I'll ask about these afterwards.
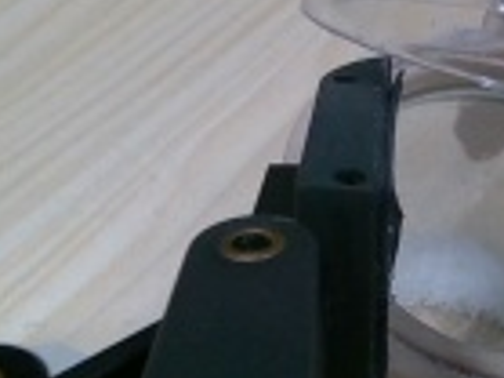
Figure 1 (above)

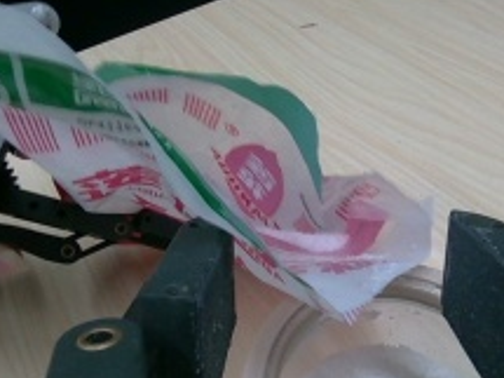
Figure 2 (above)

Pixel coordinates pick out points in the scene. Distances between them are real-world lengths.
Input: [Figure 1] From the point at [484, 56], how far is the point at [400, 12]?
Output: 1.2 centimetres.
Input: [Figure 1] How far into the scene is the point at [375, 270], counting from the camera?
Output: 8.2 centimetres.
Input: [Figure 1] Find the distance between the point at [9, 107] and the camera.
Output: 26.8 centimetres.
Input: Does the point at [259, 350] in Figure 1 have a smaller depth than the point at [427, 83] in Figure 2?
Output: Yep.
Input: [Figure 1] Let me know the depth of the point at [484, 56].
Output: 9.2 centimetres.
